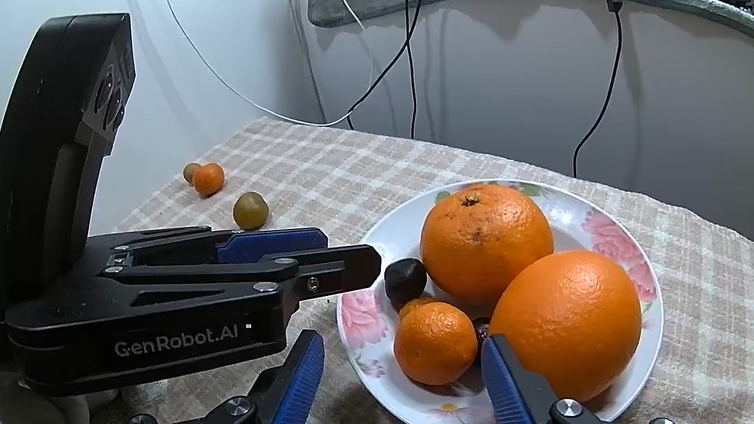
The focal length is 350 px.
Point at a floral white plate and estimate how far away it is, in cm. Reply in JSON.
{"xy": [600, 219], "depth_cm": 19.4}
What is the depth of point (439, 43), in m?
0.405
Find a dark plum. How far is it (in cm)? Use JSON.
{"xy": [405, 278], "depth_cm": 18.2}
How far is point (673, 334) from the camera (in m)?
0.160
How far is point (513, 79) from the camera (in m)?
0.387
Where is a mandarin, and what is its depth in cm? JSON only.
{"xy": [208, 179], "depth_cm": 33.8}
